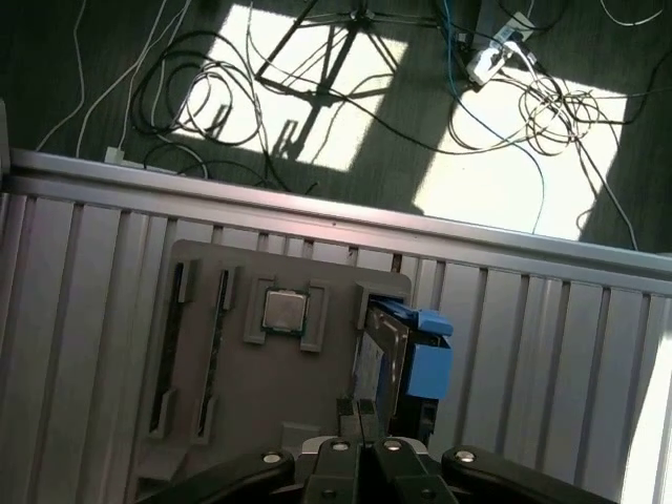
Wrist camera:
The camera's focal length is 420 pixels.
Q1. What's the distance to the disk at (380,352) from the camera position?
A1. 261 mm

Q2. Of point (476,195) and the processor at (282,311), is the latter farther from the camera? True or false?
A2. false

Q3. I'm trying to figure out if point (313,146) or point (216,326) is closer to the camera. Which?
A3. point (216,326)

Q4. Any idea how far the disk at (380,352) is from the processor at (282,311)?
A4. 111 mm

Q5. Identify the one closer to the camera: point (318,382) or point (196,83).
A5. point (318,382)

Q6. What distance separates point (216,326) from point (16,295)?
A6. 179 mm

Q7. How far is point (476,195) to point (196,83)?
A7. 883 mm

